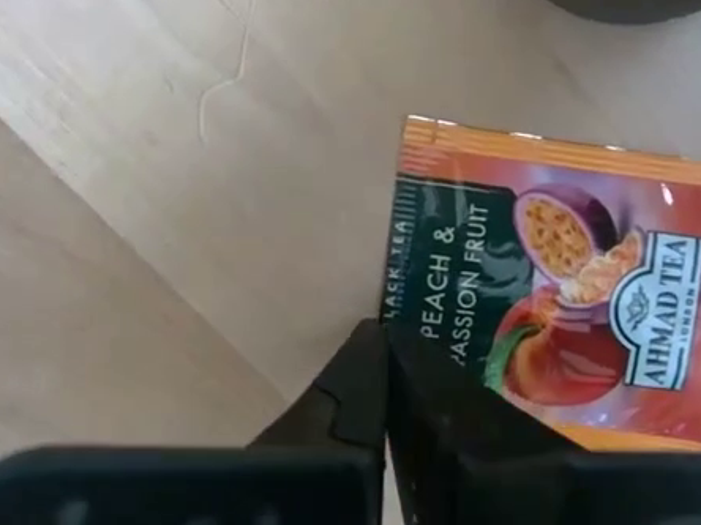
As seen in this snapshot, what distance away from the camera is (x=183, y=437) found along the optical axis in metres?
0.094

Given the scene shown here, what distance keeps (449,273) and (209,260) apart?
4.5cm

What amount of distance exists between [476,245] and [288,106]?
0.145 ft

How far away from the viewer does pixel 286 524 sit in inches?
1.38

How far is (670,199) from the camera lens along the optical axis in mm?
107

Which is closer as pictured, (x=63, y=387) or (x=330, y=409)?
(x=330, y=409)

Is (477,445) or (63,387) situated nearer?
(477,445)

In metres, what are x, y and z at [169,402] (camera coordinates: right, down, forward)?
(-0.033, 0.026, 0.093)

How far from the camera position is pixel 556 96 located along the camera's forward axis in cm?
10.1

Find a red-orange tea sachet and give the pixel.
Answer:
[575, 284]

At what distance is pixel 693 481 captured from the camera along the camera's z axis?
3.5 centimetres

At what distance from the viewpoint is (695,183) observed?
0.108 meters

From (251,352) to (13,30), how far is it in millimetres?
68

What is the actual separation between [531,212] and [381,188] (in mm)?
31

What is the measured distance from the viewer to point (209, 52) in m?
0.089

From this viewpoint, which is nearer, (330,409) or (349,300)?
(330,409)

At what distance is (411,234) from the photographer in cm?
9.8

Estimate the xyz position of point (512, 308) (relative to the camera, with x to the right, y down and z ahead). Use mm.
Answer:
(32, 9, 102)
